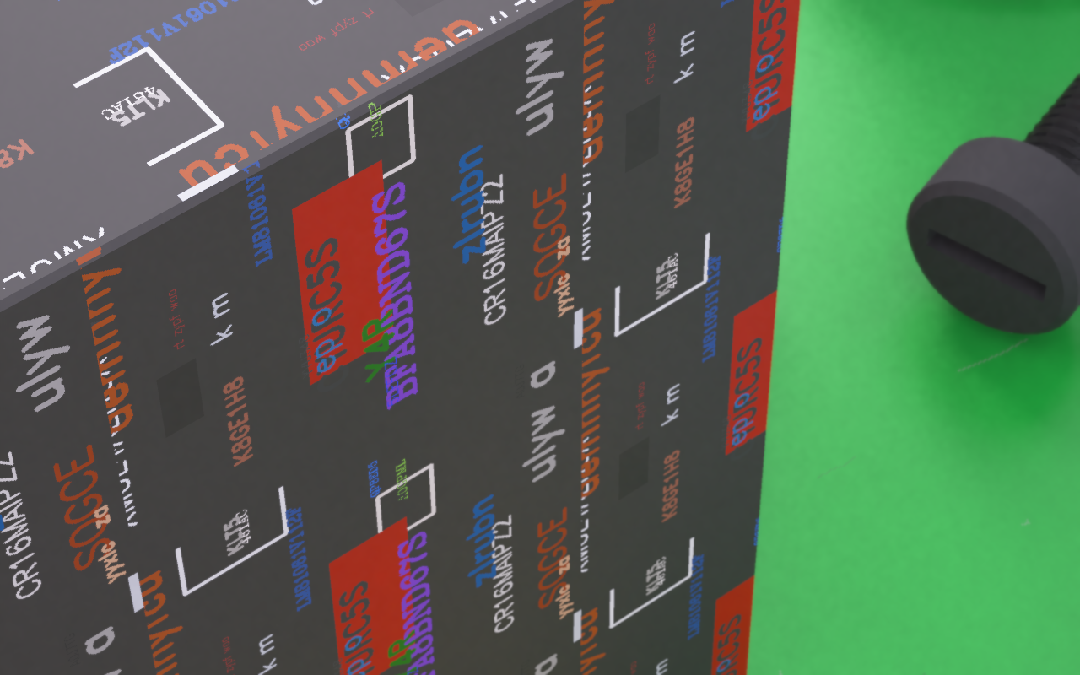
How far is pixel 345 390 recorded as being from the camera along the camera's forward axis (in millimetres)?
385

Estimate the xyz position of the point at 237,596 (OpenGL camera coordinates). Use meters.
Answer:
(-0.039, -0.034, -0.400)

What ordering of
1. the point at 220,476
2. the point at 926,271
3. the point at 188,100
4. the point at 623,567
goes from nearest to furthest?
the point at 188,100, the point at 220,476, the point at 623,567, the point at 926,271

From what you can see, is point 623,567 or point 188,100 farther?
point 623,567

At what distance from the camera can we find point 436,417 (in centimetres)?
40.3

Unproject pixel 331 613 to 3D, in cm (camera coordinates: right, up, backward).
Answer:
(-2.8, -3.8, -41.7)

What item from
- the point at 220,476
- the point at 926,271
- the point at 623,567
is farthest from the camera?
the point at 926,271

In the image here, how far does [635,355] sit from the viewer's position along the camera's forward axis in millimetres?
425

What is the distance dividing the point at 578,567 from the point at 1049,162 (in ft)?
0.57

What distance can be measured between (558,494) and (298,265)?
0.281 ft

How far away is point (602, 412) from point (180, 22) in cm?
9.8

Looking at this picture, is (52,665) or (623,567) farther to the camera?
(623,567)

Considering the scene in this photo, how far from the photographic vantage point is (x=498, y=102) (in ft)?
1.21

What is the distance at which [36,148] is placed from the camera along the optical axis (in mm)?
348

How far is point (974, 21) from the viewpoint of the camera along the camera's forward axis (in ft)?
2.17

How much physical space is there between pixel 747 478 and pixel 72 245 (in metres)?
0.16

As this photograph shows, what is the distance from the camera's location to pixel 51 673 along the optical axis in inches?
15.11

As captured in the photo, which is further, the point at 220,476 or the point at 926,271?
the point at 926,271

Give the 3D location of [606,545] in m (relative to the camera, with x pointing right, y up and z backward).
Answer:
(0.010, -0.031, -0.455)

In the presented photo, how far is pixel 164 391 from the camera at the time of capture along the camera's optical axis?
0.36m

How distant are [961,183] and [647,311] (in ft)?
0.59

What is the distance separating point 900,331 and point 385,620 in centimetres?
20.6

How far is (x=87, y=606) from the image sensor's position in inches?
14.94
